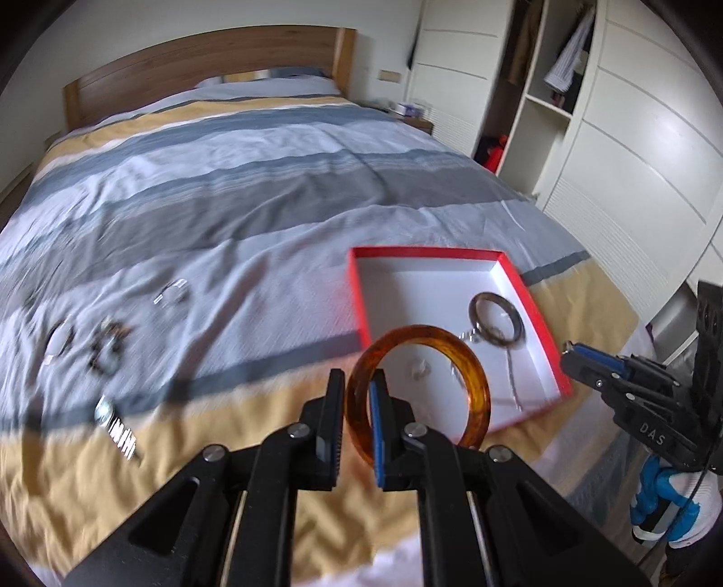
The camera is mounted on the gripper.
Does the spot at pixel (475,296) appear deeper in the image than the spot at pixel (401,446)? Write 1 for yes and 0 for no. 1
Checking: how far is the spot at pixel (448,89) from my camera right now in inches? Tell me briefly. 50.1 in.
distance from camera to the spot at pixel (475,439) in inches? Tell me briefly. The spot at pixel (475,439) sits about 4.5 in away.
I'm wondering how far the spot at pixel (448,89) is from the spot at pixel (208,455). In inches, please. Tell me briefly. It comes to 75.9 in.
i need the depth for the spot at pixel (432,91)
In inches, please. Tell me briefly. Estimated at 54.7 in.
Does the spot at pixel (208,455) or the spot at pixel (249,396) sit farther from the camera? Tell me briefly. It's the spot at pixel (249,396).
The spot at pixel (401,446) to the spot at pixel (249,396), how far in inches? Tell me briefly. 6.8 in
